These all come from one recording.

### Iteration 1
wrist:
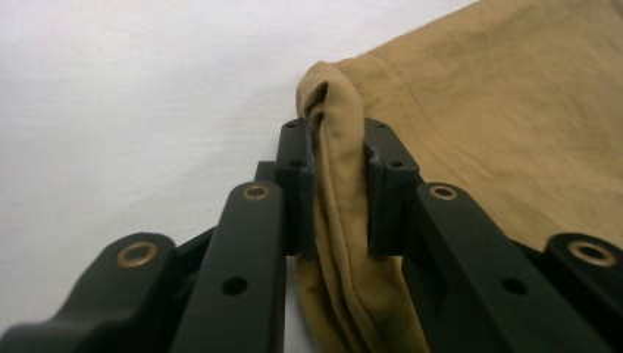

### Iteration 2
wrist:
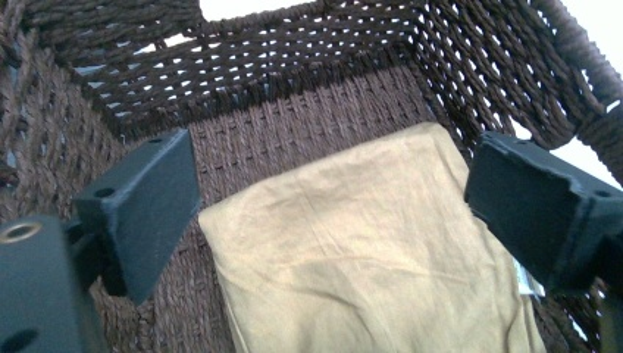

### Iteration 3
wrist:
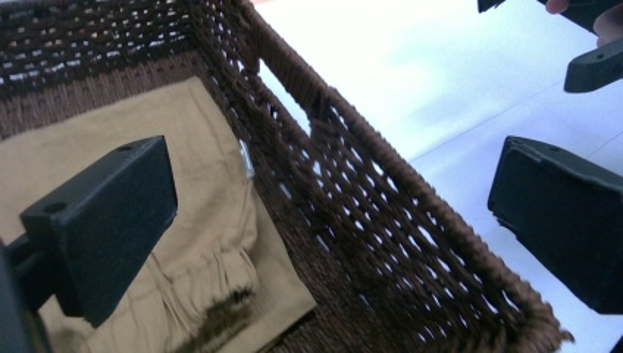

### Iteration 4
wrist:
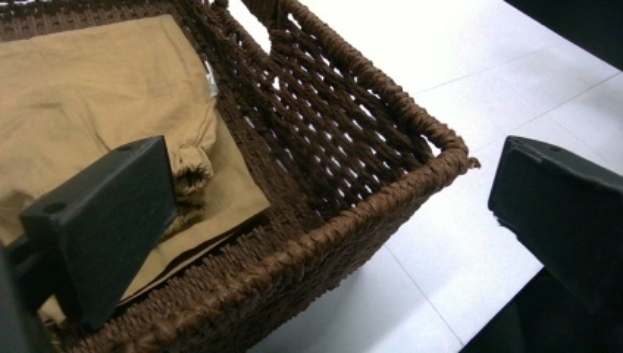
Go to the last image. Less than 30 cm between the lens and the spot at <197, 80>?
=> yes
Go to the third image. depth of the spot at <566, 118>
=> 37.8 cm
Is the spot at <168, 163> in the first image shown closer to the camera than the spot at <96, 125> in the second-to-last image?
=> yes
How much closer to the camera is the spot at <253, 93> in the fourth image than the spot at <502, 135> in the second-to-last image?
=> 8.6 cm
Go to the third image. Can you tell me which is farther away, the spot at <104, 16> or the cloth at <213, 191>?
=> the spot at <104, 16>
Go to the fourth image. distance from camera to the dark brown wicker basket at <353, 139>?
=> 17.9 cm
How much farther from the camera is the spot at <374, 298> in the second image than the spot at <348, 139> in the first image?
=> 8.7 cm
